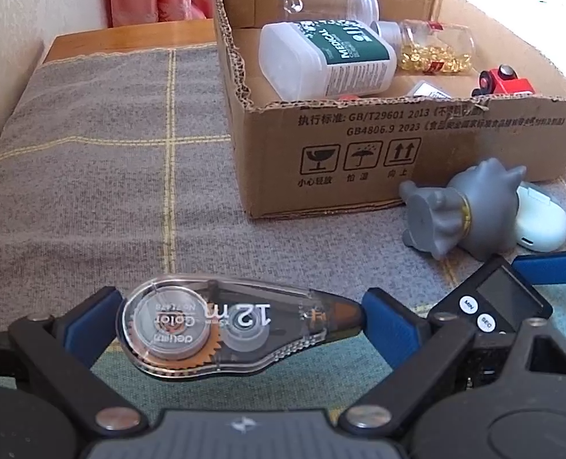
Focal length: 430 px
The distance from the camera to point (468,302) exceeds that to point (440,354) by 125 mm.
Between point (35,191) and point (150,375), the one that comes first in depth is point (150,375).
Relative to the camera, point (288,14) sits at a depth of 339 mm.
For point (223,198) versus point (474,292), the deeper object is point (223,198).
